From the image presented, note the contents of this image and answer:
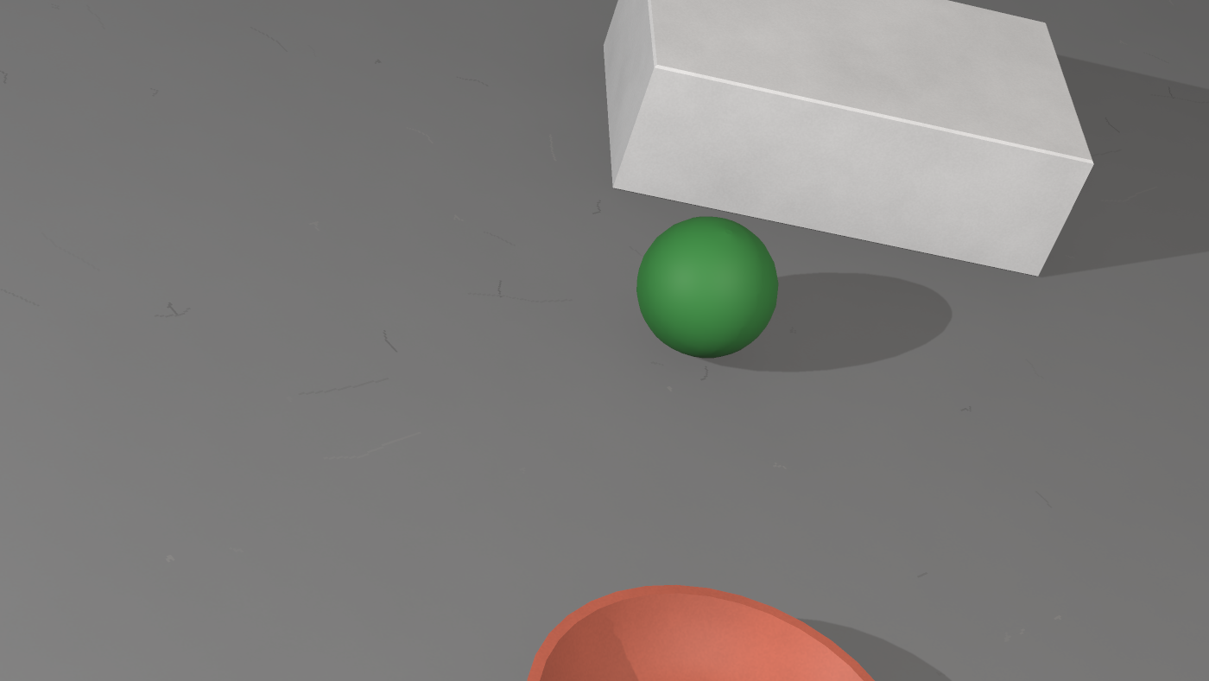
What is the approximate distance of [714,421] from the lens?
0.698m

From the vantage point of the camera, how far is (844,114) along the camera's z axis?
761 mm

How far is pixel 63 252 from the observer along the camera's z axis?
0.675 m

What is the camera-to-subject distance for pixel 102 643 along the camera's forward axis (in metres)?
0.568

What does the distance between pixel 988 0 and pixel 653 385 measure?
32.6 cm

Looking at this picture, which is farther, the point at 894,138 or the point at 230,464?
the point at 894,138

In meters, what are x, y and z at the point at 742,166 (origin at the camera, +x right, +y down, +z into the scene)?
(0.045, -0.057, 0.772)

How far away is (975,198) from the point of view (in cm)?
78.4

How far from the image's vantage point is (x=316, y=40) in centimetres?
79.6

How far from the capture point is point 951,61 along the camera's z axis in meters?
0.802

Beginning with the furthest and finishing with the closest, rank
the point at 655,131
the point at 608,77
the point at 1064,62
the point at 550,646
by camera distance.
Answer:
the point at 1064,62
the point at 608,77
the point at 655,131
the point at 550,646

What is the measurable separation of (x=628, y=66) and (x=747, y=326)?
13.1cm

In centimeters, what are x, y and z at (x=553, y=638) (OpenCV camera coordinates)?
(-1.3, 7.4, 58.3)

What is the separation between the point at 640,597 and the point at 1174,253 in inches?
12.79

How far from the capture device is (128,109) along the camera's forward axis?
2.417ft

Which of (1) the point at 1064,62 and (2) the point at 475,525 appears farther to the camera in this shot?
(1) the point at 1064,62

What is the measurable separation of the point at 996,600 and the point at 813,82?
7.44 inches
